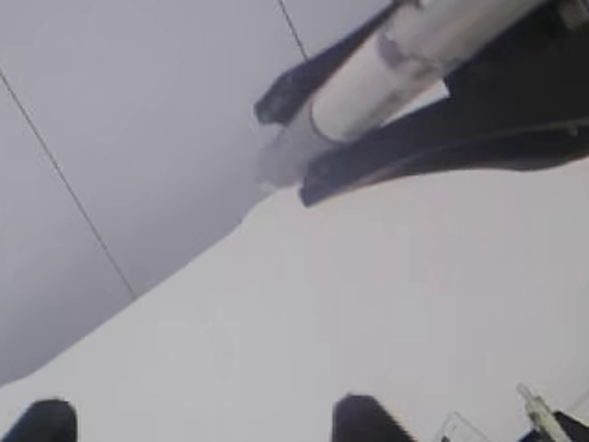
farther from viewpoint point (74, 110) vs point (336, 389):
point (74, 110)
depth of point (2, 424):
102.3 centimetres
estimated depth of point (497, 400):
74.3 centimetres
point (276, 350) depth:
92.7 centimetres
point (30, 394) distance from lens:
105.3 centimetres
range to point (58, 50):
113.0 centimetres
direct distance point (276, 350)–point (336, 389):
11.1 centimetres
